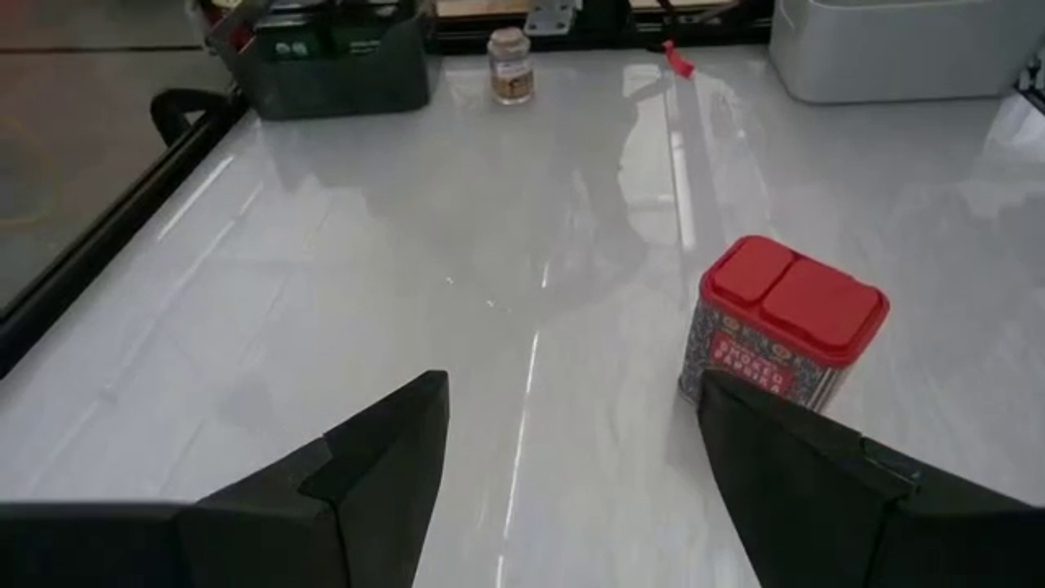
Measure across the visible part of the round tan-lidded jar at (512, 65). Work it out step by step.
Physical size: about 3.8 cm
Edge pixels: (490, 67), (530, 64)
Size in pixels = sqrt((530 - 490)^2 + (67 - 64)^2) = 40 px
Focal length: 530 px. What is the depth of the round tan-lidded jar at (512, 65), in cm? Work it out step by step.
Depth = focal length * physical size / size in pixels = 530 * 3.8 / 40 = 50.4 cm
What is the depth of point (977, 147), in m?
0.409
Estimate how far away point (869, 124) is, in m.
0.442
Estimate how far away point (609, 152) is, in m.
0.444
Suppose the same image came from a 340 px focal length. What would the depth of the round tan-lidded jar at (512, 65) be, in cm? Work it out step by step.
Depth = focal length * physical size / size in pixels = 340 * 3.8 / 40 = 32.3 cm
